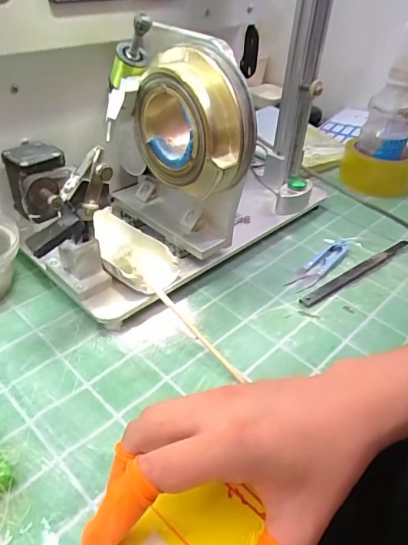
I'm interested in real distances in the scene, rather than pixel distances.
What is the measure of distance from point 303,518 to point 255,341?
6.69 inches

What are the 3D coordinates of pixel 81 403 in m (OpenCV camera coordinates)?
(-0.090, 0.096, 0.317)

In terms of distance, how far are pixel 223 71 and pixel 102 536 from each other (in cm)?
30.7

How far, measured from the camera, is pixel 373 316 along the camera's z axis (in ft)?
1.339

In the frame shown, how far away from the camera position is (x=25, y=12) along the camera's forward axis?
1.074ft

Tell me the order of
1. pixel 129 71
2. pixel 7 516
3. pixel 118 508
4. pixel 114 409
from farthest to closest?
pixel 129 71, pixel 114 409, pixel 7 516, pixel 118 508

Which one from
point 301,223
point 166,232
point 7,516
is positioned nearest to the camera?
point 7,516

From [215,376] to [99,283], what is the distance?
0.422 ft

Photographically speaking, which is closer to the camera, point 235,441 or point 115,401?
point 235,441

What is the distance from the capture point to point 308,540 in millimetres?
217

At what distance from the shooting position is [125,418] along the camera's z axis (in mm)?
309

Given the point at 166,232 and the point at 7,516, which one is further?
the point at 166,232

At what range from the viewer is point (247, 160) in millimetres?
346

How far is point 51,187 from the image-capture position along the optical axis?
0.302 meters

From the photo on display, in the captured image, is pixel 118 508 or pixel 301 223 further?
pixel 301 223

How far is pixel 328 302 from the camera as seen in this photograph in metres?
0.420

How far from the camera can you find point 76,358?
1.146 feet

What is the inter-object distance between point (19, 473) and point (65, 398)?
5.8cm

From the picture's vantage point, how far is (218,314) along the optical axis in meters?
0.399

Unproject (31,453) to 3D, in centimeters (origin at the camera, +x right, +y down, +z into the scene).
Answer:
(-11.4, 12.0, 28.4)

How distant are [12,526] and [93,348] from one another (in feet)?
0.455

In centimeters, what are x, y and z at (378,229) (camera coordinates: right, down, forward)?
(21.6, -5.4, 53.3)

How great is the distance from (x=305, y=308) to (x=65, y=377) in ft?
0.734
